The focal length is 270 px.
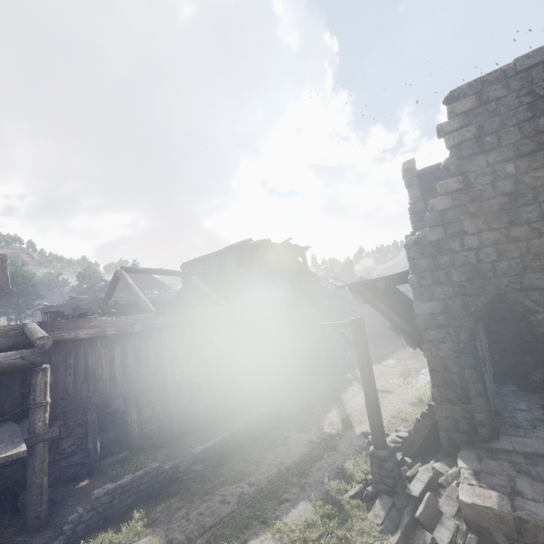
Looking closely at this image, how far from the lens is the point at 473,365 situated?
7.42 meters

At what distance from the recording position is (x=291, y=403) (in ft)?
51.7

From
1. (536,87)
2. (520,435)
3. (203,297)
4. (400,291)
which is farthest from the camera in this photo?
(203,297)

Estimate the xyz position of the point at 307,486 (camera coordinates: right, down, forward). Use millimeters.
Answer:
(1020, 6208, 7867)

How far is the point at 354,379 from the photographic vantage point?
19031 millimetres

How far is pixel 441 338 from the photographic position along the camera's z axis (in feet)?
25.6

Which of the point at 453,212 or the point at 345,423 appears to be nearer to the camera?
the point at 453,212

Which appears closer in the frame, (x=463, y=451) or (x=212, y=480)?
(x=463, y=451)

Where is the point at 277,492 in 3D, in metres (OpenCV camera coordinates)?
(0.16, 6.20, 7.65)

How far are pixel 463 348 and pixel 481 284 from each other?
6.00ft

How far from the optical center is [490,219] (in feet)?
23.6

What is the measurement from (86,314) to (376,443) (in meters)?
13.2

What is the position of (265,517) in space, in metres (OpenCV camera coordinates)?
(-0.16, 6.09, 6.75)

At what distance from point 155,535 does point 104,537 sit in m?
1.29

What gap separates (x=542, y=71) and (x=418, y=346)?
7.71 meters

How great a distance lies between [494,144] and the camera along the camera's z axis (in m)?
7.13

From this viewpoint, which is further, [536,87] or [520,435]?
[520,435]

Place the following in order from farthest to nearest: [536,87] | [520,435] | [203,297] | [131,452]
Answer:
[203,297] > [131,452] > [520,435] > [536,87]

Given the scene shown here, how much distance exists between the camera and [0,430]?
791 centimetres

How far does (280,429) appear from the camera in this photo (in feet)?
38.1

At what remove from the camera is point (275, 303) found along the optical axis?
20.2m

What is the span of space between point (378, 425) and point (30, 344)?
1163 cm

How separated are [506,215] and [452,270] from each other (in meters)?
1.83
